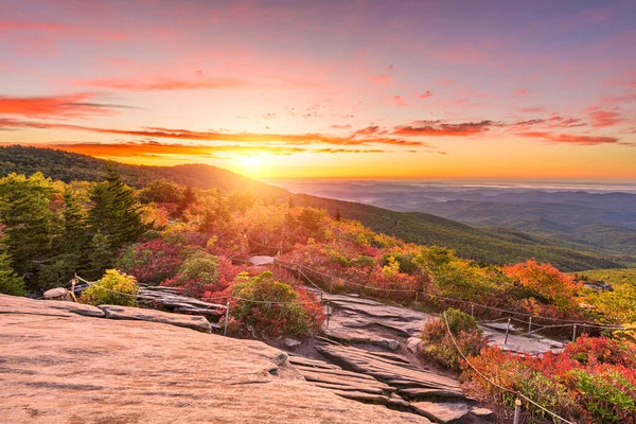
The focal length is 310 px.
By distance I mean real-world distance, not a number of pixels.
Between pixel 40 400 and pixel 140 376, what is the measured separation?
4.23ft

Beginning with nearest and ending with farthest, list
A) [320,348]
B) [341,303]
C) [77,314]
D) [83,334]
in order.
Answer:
[83,334] → [77,314] → [320,348] → [341,303]

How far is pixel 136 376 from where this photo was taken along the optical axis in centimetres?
491

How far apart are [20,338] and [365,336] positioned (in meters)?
10.8

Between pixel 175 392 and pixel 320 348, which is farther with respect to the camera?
pixel 320 348

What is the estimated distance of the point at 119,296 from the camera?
10805mm

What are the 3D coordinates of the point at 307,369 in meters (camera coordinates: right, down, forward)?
(-0.28, 4.37, 8.52)

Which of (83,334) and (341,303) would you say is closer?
(83,334)

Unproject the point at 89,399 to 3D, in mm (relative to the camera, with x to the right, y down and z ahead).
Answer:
(-3024, 2477, 4066)

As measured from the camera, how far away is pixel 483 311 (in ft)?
55.3

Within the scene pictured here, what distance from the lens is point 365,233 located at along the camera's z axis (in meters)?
32.1

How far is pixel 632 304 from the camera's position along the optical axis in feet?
47.2

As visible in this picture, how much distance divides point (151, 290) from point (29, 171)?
262 feet

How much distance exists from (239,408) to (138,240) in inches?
821

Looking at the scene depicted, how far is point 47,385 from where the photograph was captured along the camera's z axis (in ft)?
13.8

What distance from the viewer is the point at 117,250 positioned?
2044cm

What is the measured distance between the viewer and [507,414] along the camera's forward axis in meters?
7.93

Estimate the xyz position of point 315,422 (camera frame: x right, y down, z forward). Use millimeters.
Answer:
(-40, 3166, 4621)

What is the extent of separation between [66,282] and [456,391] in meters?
21.5

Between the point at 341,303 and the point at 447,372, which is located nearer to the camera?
the point at 447,372

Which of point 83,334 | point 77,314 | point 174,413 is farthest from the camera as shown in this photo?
point 77,314

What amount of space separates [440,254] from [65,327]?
18.6 meters

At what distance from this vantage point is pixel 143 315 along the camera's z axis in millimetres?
8773
